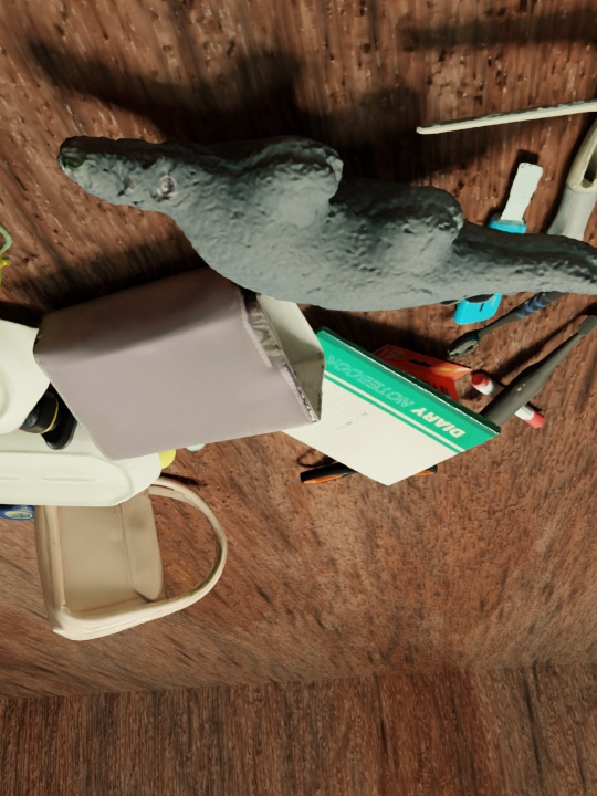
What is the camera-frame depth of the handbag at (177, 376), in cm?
82.5
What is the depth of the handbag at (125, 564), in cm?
120.5
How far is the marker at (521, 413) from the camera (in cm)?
102.7
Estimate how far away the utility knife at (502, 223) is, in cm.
76.1
